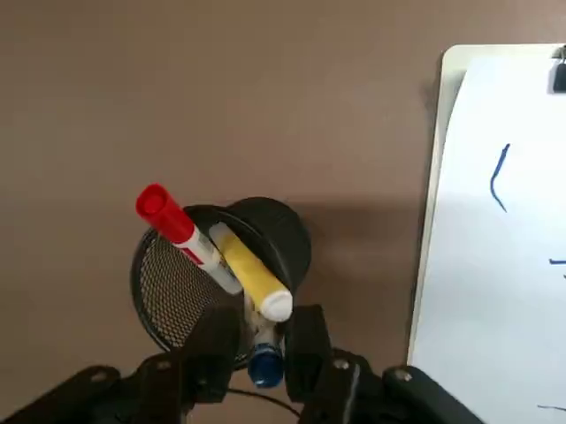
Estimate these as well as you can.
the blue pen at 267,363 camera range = 12.4 centimetres
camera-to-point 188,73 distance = 26.0 centimetres
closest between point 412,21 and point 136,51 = Point 412,21
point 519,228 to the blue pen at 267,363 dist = 19.6 centimetres
